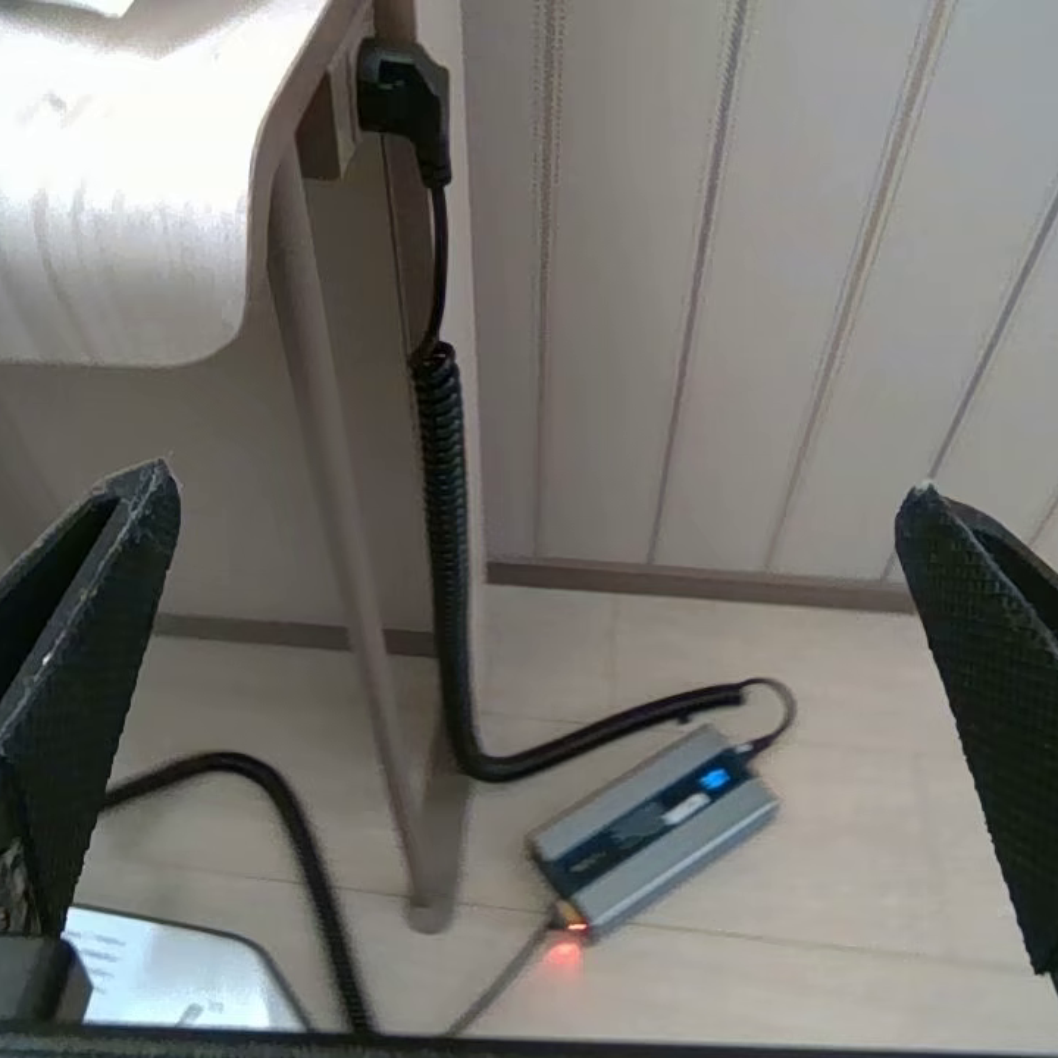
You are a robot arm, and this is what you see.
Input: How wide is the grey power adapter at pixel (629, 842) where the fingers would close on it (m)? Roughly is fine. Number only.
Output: 0.11
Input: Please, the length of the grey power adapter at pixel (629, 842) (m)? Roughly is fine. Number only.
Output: 0.22
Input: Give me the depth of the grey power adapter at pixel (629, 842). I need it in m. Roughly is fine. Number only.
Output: 0.87
